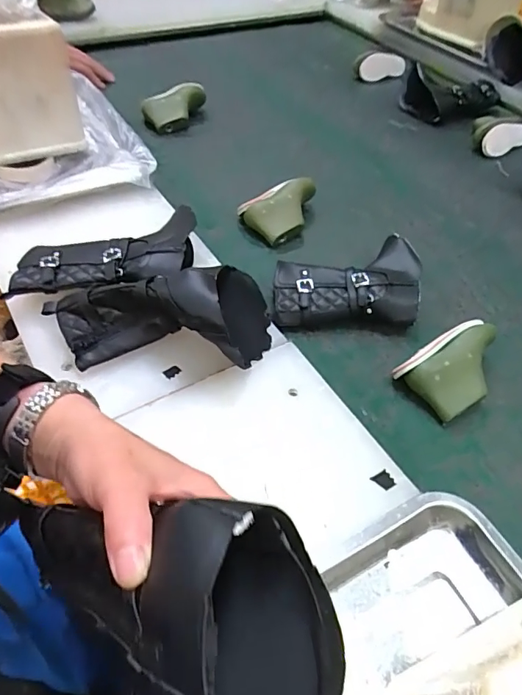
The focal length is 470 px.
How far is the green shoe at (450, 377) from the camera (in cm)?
53.7
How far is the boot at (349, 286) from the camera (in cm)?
61.0
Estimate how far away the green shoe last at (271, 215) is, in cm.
70.3
